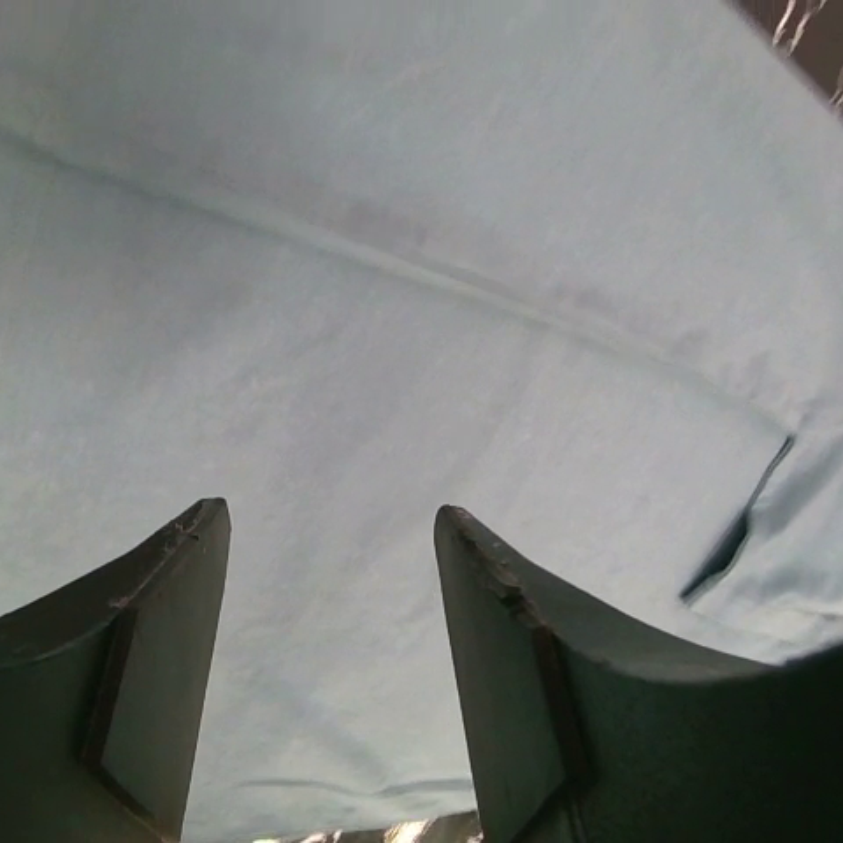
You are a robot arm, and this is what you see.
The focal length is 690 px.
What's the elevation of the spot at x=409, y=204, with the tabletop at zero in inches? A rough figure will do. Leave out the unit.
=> 0
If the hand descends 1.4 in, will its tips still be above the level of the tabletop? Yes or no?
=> Yes
